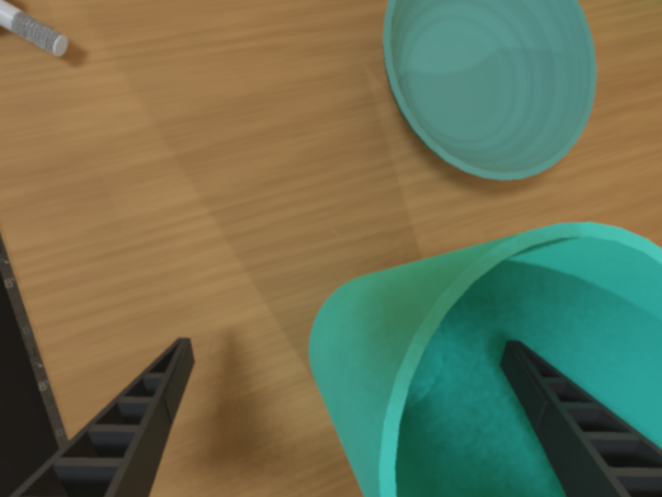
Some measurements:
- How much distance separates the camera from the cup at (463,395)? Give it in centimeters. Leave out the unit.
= 16.5
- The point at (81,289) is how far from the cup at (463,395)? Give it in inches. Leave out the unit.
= 6.0
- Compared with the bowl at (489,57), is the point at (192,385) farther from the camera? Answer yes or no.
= no
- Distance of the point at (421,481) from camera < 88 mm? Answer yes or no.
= no
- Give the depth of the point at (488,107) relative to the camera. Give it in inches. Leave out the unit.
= 7.6
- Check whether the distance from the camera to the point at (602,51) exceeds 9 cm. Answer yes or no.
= yes
